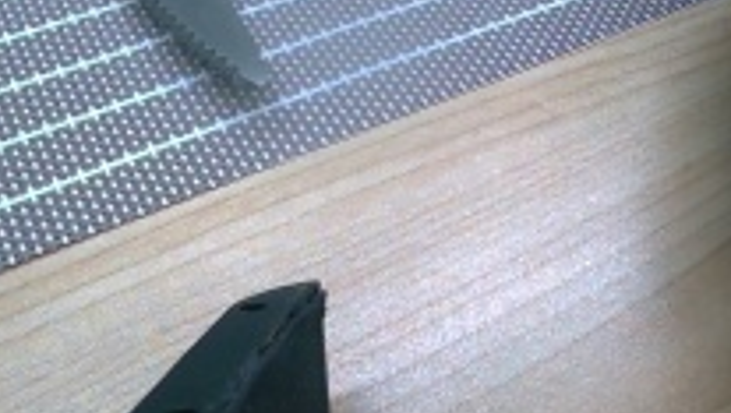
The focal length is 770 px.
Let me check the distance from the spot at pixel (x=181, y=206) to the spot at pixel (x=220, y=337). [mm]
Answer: 52mm.
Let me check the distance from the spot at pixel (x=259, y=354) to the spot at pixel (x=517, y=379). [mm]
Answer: 46mm.
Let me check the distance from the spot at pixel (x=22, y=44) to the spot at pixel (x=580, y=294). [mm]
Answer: 110mm.
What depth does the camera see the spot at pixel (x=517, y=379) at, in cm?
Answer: 10.7cm.
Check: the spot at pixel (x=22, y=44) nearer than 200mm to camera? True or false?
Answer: True.
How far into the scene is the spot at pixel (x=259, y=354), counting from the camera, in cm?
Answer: 7.6cm.
